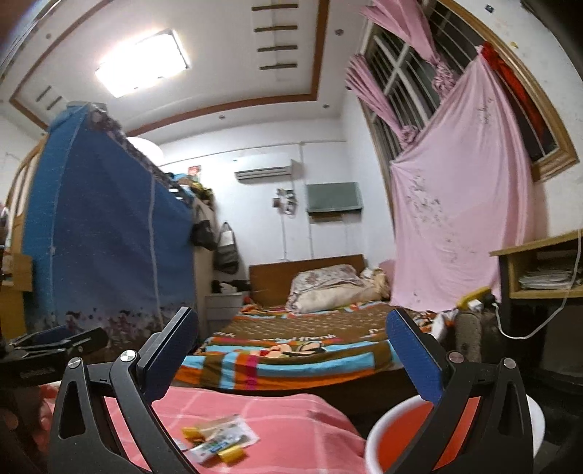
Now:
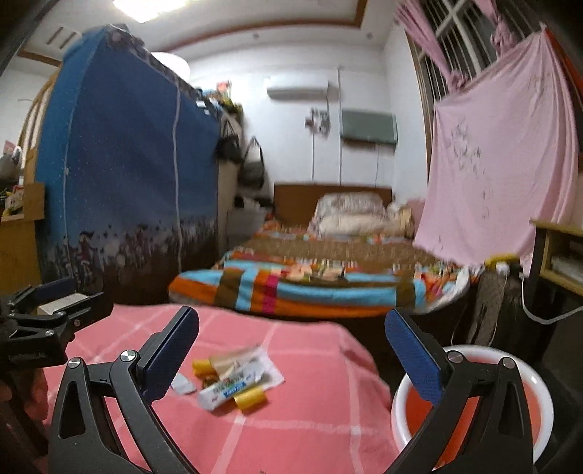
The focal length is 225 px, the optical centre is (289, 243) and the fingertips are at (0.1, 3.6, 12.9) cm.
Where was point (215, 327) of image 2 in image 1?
[200, 403]
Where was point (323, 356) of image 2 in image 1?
[293, 419]
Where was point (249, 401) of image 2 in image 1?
[231, 455]
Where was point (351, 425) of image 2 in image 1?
[319, 468]
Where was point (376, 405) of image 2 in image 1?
[345, 452]
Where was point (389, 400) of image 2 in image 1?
[361, 447]
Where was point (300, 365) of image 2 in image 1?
[273, 428]
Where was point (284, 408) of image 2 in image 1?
[260, 459]
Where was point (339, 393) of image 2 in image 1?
[308, 446]
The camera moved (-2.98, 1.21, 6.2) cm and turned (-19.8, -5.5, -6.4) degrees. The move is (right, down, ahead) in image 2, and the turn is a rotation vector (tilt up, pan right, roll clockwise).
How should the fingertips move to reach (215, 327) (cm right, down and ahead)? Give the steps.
Match in image 1: (200, 403)
Lens distortion: too large to triangulate
Depth ≈ 30.7 cm
Right of the camera ≈ -11.0 cm
Down from the camera ≈ 12.5 cm
From the fingertips = (right, down, depth) − fingertips = (-11.0, 12.5, 30.7) − (0.1, 3.6, 12.9) = (-11.1, 8.9, 17.8) cm
Would closing now pinch that exact spot? no
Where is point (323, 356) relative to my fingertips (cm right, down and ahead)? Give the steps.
Match in image 1: (293, 419)
Lens distortion: too large to triangulate
Depth ≈ 23.5 cm
Right of the camera ≈ 4.0 cm
Down from the camera ≈ 13.1 cm
From the fingertips = (right, down, depth) − fingertips = (4.0, 13.1, 23.5) − (0.1, 3.6, 12.9) = (3.9, 9.5, 10.6) cm
Would closing now pinch that exact spot? no
